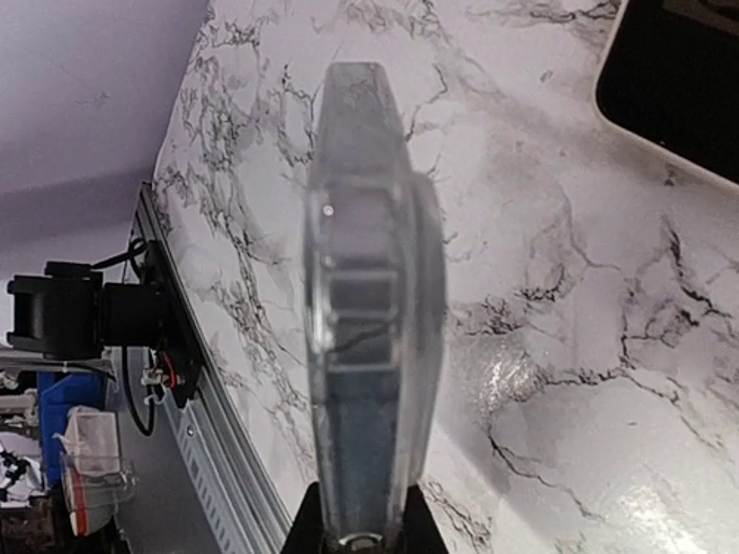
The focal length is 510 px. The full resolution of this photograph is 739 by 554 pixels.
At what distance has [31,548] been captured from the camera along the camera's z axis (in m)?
2.418

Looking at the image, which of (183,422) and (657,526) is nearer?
(657,526)

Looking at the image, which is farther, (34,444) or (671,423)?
(34,444)

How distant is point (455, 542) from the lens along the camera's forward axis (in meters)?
0.191

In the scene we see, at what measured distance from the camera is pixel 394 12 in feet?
0.781

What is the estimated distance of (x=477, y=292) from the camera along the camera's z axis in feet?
0.634

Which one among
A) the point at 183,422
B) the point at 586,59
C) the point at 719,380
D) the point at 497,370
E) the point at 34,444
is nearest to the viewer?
the point at 719,380

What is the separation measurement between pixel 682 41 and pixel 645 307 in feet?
0.266

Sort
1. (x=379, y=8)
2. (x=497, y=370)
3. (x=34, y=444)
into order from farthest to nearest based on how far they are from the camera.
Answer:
(x=34, y=444), (x=379, y=8), (x=497, y=370)

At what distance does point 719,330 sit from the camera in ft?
0.399

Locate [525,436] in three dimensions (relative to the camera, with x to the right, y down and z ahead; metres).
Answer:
(0.056, 0.058, 0.171)

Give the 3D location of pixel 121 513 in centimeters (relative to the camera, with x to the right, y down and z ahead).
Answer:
(-39.1, 38.5, 68.8)

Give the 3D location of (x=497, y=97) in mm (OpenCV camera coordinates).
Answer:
(51, -70, 188)

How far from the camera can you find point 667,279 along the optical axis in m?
0.135

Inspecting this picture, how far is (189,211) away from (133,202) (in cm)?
22.7

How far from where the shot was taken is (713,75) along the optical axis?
112mm

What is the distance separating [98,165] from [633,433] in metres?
0.633

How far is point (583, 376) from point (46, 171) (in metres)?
0.628

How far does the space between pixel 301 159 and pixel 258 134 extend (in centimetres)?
7.0

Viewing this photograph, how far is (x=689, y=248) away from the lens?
0.130 metres

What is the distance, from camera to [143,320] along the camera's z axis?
0.444 meters

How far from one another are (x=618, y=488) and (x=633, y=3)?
154 millimetres

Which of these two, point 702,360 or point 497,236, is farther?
point 497,236
